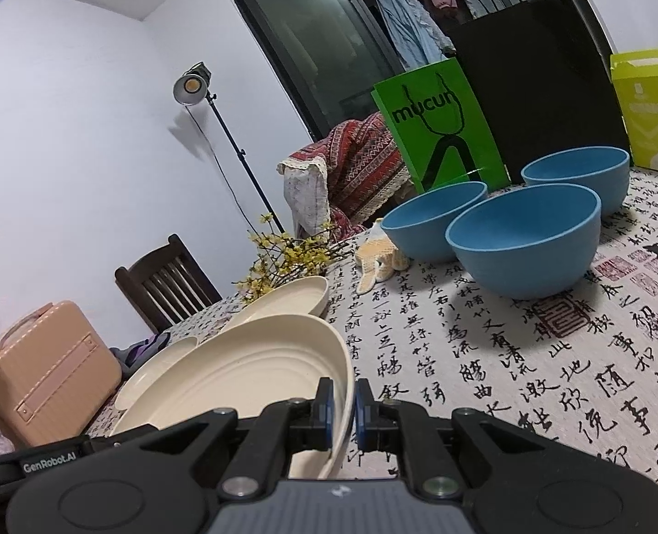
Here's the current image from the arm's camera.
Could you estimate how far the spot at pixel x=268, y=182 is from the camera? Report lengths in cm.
About 194.3 cm from the camera.
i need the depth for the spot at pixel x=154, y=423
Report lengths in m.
0.201 m, roughly.
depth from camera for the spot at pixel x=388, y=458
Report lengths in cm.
That's 20.0 cm.
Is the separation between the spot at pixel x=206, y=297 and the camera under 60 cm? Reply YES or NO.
NO.
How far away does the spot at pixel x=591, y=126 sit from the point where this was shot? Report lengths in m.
Estimated at 0.422 m.
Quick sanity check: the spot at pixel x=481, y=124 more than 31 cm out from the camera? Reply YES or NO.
YES.
